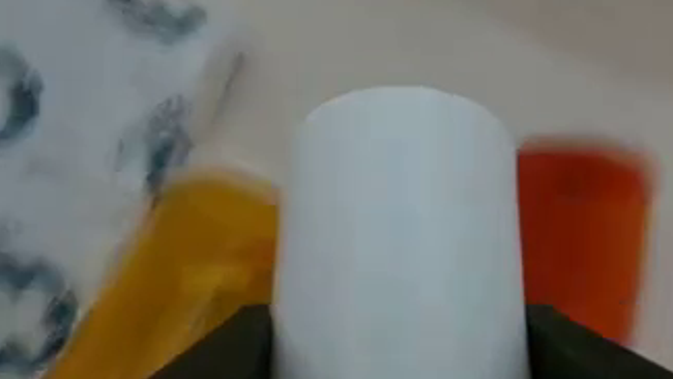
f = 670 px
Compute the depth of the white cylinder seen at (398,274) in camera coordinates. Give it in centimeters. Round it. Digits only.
9

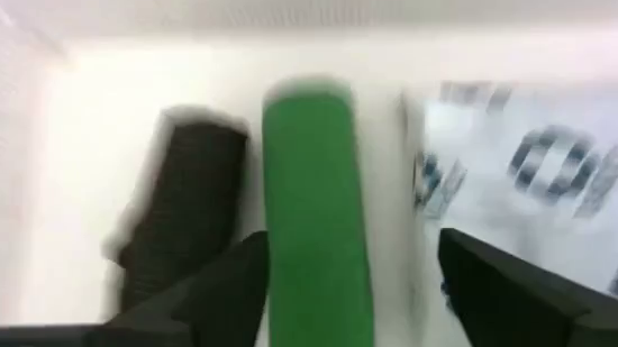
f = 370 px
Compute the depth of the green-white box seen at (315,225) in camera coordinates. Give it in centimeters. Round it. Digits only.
12

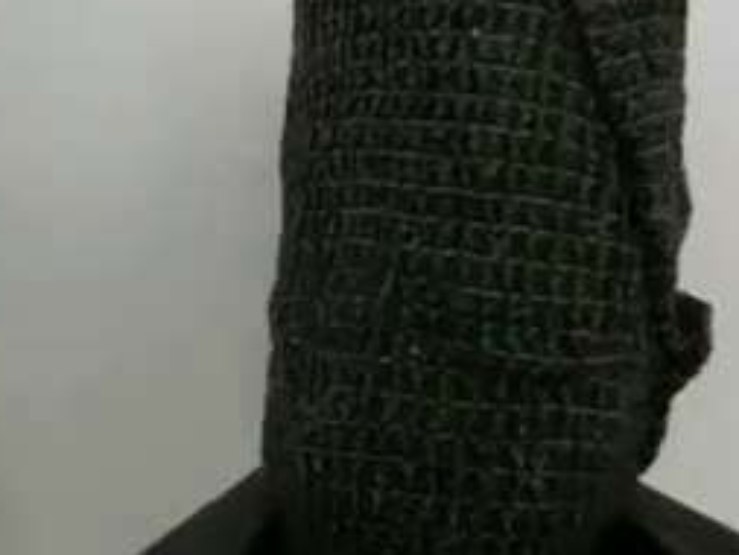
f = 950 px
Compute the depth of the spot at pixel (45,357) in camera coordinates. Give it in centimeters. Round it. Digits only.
14

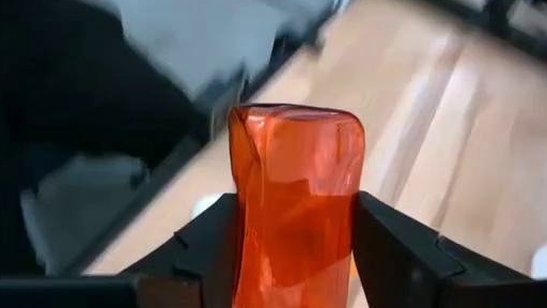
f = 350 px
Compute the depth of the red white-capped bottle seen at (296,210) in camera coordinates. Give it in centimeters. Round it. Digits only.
10

